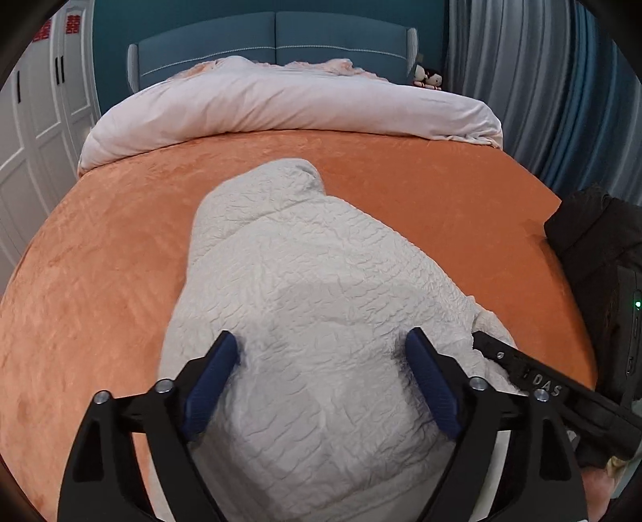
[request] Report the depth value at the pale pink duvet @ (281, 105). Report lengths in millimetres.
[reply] 584mm
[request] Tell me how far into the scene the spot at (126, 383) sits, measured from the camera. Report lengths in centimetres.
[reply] 17.3cm
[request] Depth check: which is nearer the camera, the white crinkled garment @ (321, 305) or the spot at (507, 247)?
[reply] The white crinkled garment @ (321, 305)
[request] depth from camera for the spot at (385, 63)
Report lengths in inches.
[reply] 45.4in
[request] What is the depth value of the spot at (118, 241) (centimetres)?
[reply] 31.3cm
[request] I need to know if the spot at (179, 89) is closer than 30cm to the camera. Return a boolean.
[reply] False
